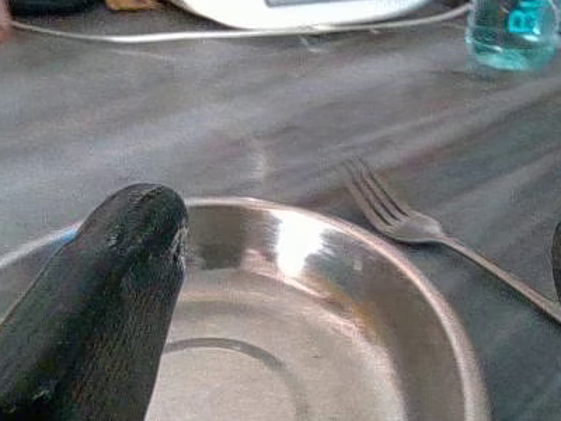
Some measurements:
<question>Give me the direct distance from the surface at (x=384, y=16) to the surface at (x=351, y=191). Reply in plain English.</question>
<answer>Straight-line distance, the surface at (x=384, y=16) to the surface at (x=351, y=191): 10.0 inches.</answer>
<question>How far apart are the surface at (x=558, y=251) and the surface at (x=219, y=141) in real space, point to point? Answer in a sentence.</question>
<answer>The surface at (x=219, y=141) lies at a distance from the surface at (x=558, y=251) of about 10.0 inches.</answer>
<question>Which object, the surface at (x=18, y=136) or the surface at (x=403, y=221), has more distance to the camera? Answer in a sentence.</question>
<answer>Comparing the surface at (x=403, y=221) and the surface at (x=18, y=136), the more distant object is the surface at (x=18, y=136).</answer>
